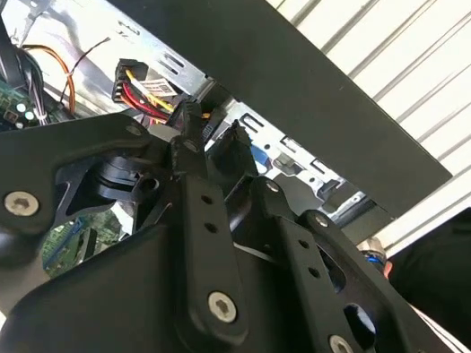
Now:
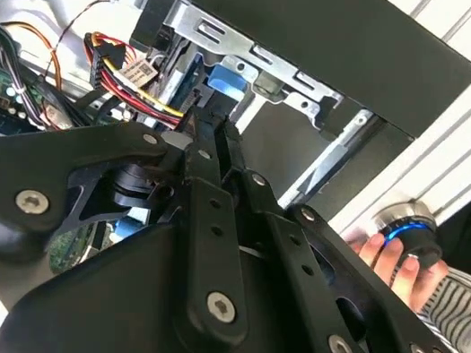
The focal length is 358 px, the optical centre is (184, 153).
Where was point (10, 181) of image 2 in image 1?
on the gripper
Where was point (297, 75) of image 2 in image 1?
[313, 162]
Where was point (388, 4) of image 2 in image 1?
[394, 123]
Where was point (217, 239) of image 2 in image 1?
on the gripper
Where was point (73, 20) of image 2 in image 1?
[91, 48]
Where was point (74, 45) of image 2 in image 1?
[88, 70]
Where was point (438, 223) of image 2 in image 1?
[387, 256]
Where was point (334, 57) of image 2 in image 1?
[346, 155]
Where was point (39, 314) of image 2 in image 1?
on the gripper
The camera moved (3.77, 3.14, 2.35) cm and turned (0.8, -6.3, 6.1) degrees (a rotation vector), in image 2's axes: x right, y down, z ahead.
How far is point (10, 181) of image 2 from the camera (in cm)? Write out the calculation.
Same point in image 1: it moves with the camera, so can't triangulate
Estimated depth ≈ 7.1 cm
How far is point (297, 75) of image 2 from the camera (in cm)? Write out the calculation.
Same point in image 1: (313, 162)
Lens distortion: small
Corrected for the turn = (313, 162) rotated by (-0.8, 6.3, -6.1) degrees = (360, 151)
Disparity in y = 151 − 75 = 76 px
Pixels from centre = 151 − 153 = -2 px
Depth = (focal length × move down − pixels from centre × move ahead) / disparity = (358 × 3.14 − (-2) × 2.35) / 76 = (1124.12 − (-4.7)) / 76 = 1128.82 / 76 = 14.9 cm
